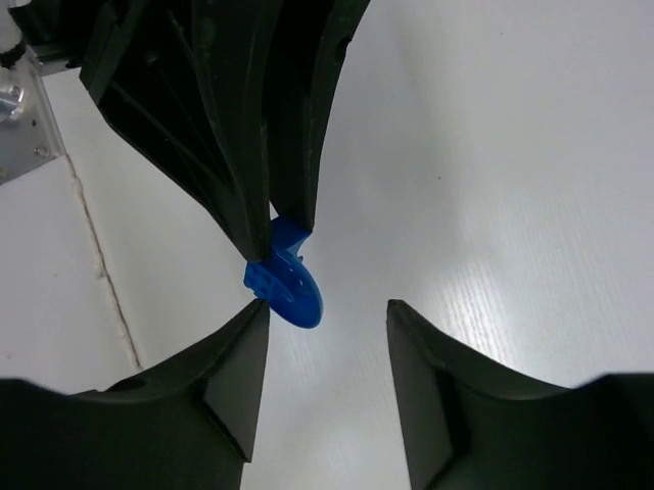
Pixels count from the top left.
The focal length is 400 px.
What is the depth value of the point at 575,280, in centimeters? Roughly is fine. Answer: Roughly 30 centimeters
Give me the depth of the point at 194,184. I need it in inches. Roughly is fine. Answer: Roughly 6 inches
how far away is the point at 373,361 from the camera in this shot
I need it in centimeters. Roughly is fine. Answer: Roughly 35 centimeters
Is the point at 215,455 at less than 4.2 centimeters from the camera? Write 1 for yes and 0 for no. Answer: 0
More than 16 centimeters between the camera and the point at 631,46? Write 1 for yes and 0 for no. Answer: 1
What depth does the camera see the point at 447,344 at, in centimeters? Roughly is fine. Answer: Roughly 10 centimeters
